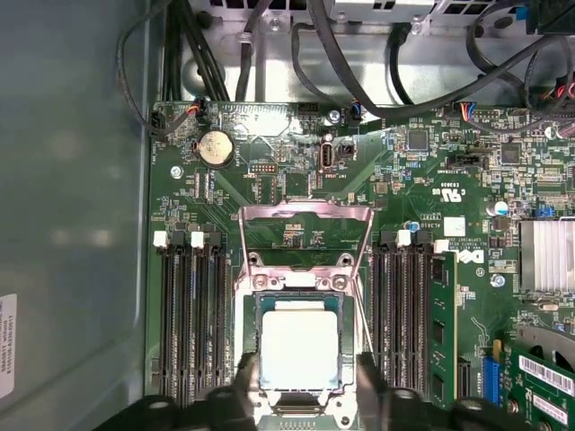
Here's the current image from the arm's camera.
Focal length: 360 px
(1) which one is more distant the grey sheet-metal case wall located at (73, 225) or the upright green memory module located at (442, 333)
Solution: The upright green memory module.
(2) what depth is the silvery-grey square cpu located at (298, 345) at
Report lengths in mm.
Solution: 204mm.
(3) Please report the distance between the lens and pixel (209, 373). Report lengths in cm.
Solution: 20.8cm.
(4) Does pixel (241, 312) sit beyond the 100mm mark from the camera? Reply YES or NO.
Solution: YES.
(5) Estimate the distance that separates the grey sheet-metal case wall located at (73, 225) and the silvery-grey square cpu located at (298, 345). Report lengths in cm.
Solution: 13.2cm.
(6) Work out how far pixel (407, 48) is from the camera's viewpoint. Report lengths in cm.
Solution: 23.5cm.
